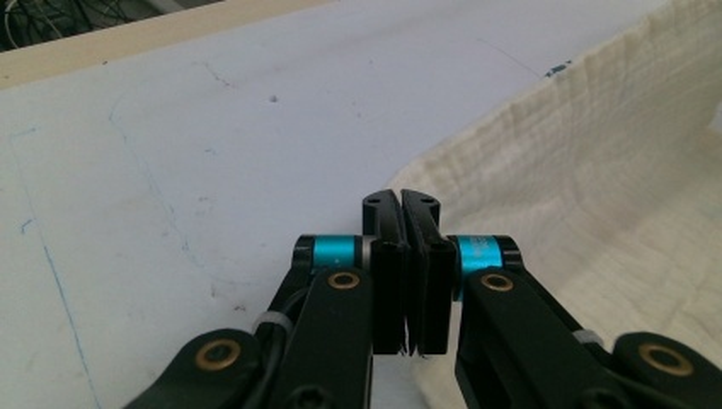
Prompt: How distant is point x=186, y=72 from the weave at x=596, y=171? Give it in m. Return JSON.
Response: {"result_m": 0.280}

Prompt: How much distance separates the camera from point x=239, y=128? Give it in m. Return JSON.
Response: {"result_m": 0.232}

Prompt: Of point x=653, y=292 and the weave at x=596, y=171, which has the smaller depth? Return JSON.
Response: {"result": "point x=653, y=292"}

